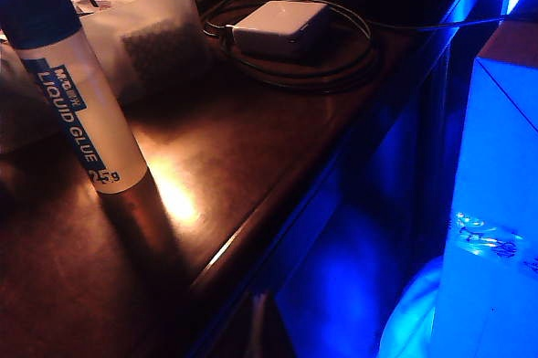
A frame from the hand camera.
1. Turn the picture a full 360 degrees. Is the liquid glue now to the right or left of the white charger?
Left
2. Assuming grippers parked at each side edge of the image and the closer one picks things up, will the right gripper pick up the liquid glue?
No
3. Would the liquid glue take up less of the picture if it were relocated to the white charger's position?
Yes
